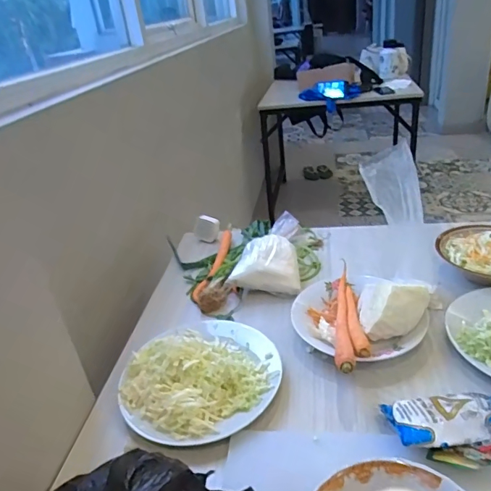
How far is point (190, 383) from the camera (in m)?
0.573
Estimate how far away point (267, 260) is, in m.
0.804
